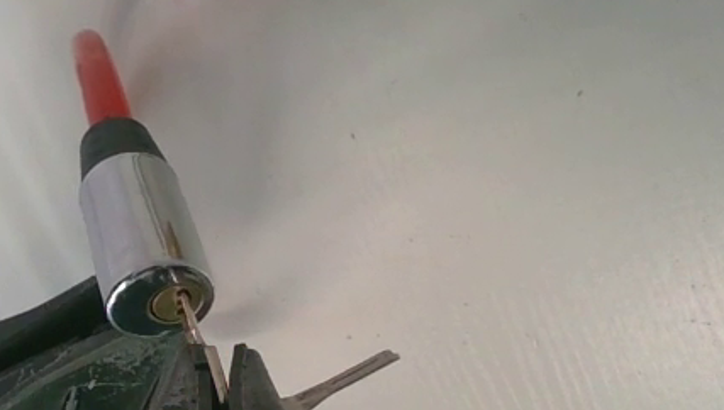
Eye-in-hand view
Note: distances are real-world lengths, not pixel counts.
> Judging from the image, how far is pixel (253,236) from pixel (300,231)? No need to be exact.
Straight line: 0.03m.
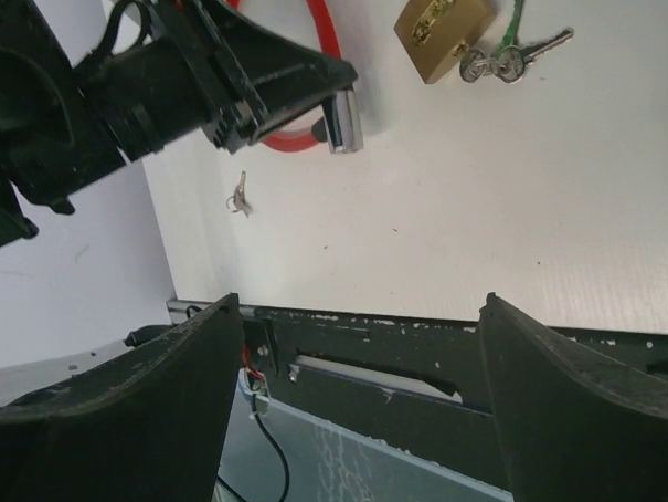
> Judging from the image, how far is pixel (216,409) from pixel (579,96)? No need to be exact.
Straight line: 0.22m.
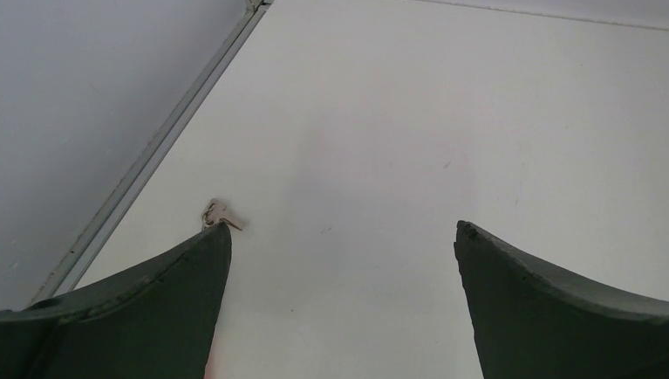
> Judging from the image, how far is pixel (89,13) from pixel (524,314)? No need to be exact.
Straight line: 0.37m.
